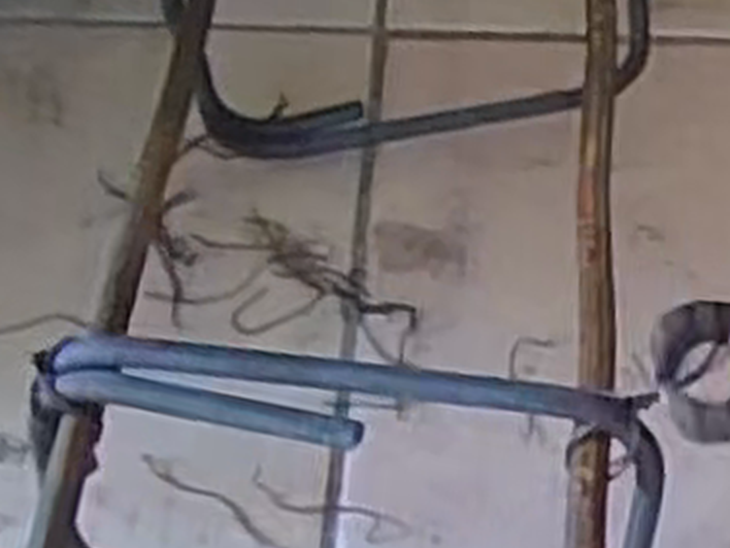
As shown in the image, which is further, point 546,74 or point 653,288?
point 546,74

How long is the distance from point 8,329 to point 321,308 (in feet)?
0.302

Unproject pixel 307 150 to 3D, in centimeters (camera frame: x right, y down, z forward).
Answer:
(-1.8, -3.9, 47.3)

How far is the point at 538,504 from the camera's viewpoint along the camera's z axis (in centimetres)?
40.7

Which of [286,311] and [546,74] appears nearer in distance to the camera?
[286,311]

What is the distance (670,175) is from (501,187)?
56 millimetres

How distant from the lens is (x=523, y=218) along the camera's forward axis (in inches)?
18.44

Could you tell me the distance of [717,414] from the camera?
0.997 feet

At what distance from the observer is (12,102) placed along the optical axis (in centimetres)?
50.6

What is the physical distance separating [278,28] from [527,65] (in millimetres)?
88

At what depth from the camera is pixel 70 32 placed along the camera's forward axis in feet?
1.698

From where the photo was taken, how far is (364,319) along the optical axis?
0.448 metres

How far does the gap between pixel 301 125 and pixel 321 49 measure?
2.15 inches

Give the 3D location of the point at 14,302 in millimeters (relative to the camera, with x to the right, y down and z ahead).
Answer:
(-104, 8, 456)

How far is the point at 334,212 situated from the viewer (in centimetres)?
47.2

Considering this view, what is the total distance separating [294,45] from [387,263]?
0.327ft

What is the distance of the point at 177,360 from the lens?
325 mm

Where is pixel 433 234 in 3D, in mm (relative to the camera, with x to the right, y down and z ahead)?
(22, -13, 469)

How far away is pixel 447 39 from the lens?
0.520 meters

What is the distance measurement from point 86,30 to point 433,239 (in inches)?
5.82
